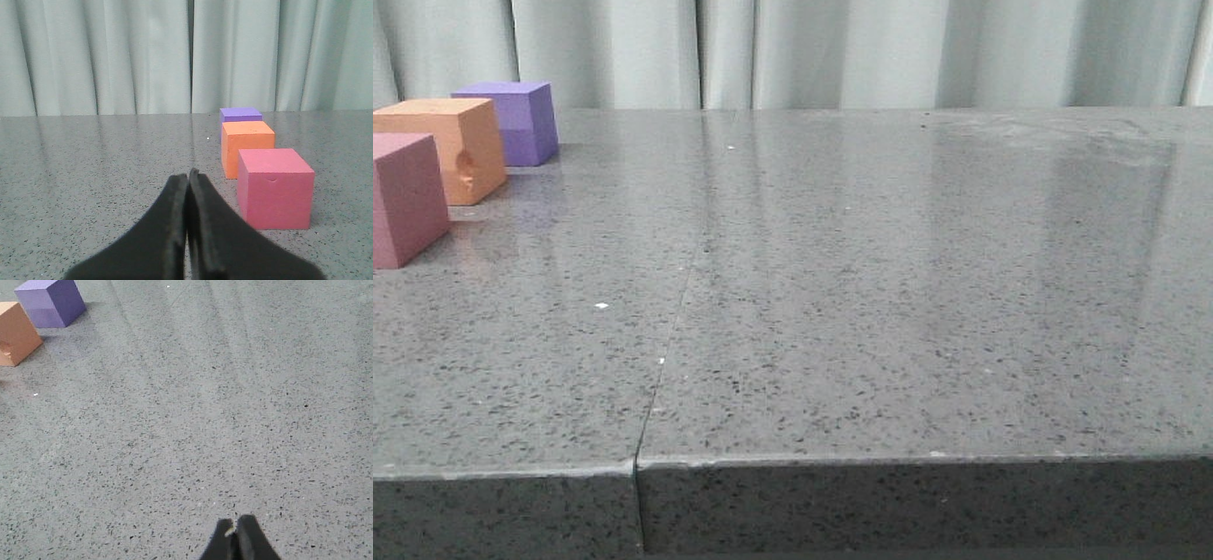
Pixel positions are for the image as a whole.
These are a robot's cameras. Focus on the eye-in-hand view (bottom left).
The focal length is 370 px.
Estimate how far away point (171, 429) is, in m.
0.355
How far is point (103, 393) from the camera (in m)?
0.418
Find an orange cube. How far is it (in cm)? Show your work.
Location: (14, 331)
Edges: (19, 303), (19, 363)
Apparent span = 363 - 303 = 60 px
True span ≈ 7.7 cm
Distance = focal length * true span / apparent span = 370 * 7.7 / 60 = 47.5 cm
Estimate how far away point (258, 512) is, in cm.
27.3
